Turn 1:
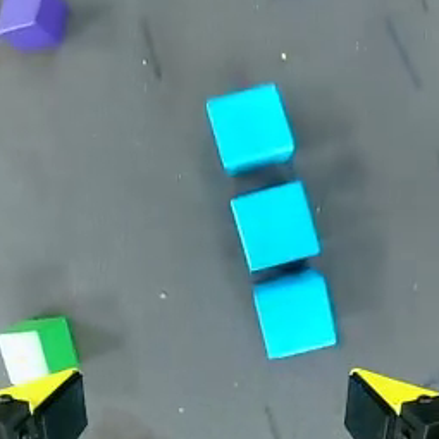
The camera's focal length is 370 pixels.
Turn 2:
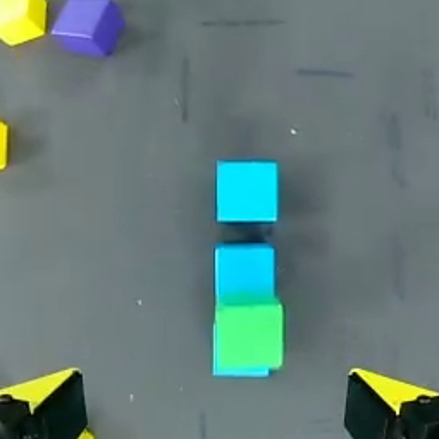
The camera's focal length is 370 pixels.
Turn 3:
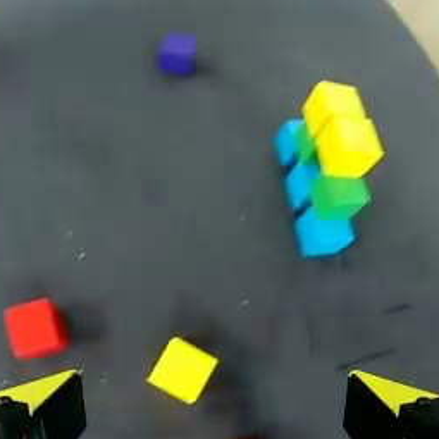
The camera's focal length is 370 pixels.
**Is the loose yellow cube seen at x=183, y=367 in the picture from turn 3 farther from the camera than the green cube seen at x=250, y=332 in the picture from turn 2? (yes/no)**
yes

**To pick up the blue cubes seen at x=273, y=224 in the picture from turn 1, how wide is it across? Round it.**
3 centimetres

